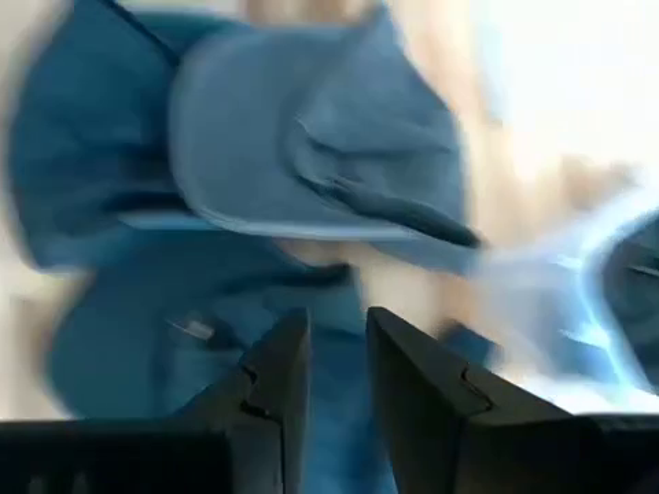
From the camera's viewpoint, the closer of the point at (650, 162) and the point at (367, 192) is the point at (367, 192).
The estimated depth of the point at (234, 298) from the camera is 31.9 cm.
The point at (47, 335) has a depth from the camera of 30.6 cm.
A string stretched from the point at (179, 104) to the point at (234, 298) would measure 13.8 cm.
Looking through the camera, the point at (179, 104) is about 29.3 cm away.
The point at (650, 162) lies at a distance from the point at (367, 192) of about 27.0 cm.
